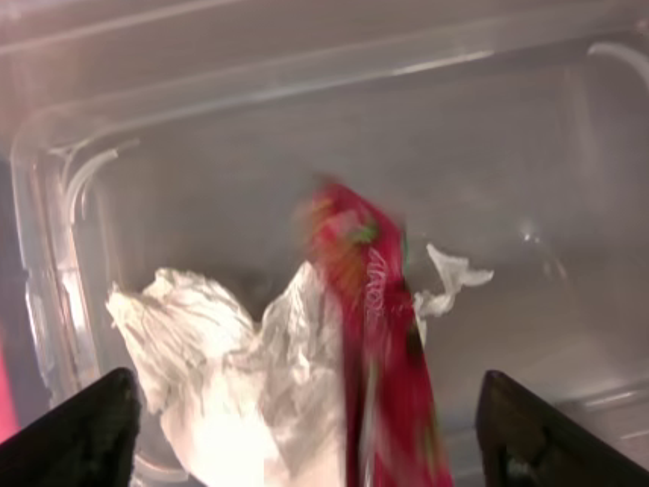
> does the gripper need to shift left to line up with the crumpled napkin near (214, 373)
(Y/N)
Y
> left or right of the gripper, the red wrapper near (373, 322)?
right
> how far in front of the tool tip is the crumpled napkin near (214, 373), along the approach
0.073 metres
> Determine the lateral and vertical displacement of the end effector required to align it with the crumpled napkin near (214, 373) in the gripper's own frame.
0.036 metres left; 0.063 metres down
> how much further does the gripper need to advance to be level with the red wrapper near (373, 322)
0.078 metres
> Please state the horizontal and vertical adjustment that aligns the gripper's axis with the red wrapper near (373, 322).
0.024 metres right; 0.042 metres down
